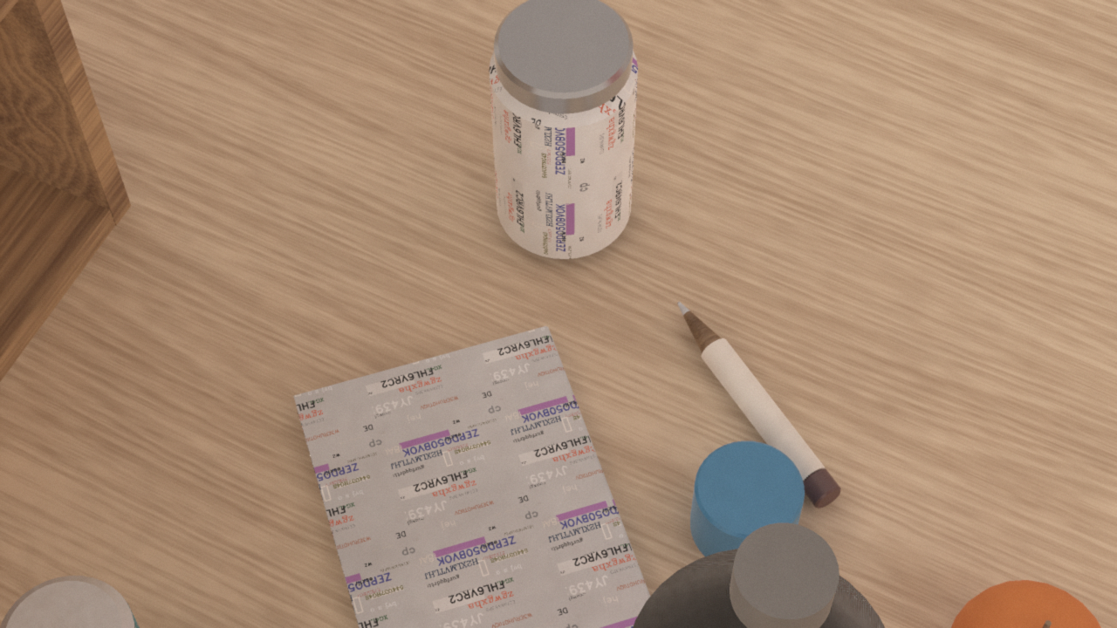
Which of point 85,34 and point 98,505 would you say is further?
point 85,34

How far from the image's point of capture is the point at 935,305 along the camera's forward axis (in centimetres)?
93.7

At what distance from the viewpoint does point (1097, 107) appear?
1006 mm

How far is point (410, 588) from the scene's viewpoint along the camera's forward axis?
2.758 feet

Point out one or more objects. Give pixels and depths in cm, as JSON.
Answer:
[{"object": "cylinder", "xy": [743, 494], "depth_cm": 83.5}, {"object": "jar", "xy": [563, 126], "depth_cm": 85.4}]

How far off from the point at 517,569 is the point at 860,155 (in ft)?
1.016

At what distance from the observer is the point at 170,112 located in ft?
3.305

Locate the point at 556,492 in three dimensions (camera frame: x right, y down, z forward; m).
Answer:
(-0.001, 0.085, 0.867)

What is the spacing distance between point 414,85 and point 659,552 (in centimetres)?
31.2

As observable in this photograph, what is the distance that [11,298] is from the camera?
0.924 meters

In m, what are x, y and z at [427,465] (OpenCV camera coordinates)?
(-0.063, 0.072, 0.875)

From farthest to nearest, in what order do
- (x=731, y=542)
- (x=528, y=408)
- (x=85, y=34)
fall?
(x=85, y=34) → (x=528, y=408) → (x=731, y=542)

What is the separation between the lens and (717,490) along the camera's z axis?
2.744ft

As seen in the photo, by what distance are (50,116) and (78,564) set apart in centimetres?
22.1

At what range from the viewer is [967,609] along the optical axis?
79.7cm

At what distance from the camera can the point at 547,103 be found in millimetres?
845

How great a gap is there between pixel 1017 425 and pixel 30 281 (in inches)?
19.72
